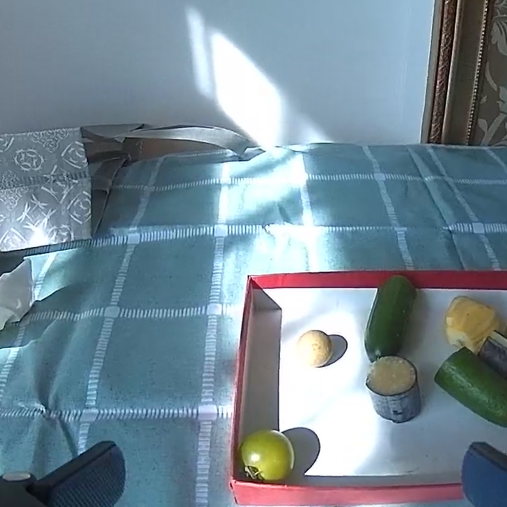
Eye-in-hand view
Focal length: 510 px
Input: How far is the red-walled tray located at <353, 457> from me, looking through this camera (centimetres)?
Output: about 33.0 centimetres
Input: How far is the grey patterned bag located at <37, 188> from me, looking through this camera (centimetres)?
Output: about 47.0 centimetres
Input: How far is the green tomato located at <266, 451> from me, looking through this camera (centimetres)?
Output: about 30.0 centimetres
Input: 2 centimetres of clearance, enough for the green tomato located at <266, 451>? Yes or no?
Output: no
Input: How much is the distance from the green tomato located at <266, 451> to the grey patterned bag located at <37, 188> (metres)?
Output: about 0.369 metres
